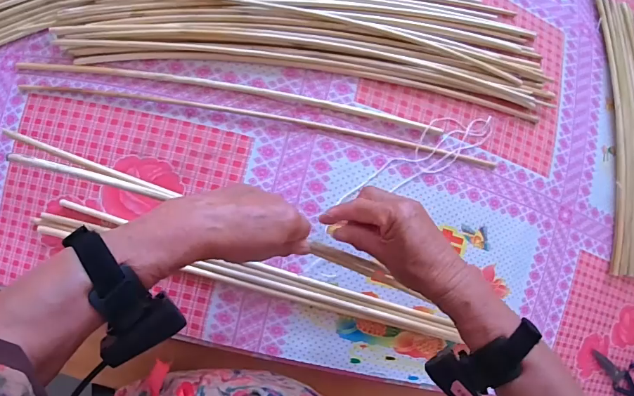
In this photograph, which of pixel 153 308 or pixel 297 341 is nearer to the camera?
pixel 153 308

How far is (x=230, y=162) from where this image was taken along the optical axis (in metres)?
0.475

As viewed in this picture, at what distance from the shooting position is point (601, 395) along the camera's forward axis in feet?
1.809

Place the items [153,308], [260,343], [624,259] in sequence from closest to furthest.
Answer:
[153,308] < [260,343] < [624,259]

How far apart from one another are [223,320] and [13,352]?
270 millimetres

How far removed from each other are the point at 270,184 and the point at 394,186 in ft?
0.469

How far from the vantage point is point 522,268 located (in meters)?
0.529

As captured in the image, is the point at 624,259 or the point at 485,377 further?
the point at 624,259

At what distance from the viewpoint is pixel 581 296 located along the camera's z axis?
0.555m

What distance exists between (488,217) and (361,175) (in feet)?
0.575

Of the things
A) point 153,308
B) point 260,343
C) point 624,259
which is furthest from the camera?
point 624,259

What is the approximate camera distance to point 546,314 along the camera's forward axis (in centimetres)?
53.6

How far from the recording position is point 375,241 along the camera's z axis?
36.9 cm

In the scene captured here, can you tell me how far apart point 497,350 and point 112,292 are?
0.976 ft

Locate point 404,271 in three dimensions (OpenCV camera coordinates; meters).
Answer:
(0.073, 0.060, 0.351)

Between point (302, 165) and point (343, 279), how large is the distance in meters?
0.138

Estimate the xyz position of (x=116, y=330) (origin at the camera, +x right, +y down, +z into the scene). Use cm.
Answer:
(-14.9, 9.4, 28.6)

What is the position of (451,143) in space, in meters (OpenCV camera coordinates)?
(0.165, -0.071, 0.515)

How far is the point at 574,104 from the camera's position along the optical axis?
22.00 inches

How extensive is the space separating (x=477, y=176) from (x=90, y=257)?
0.445 m

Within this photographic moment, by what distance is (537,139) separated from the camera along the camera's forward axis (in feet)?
1.767

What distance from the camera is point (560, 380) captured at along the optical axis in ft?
0.931
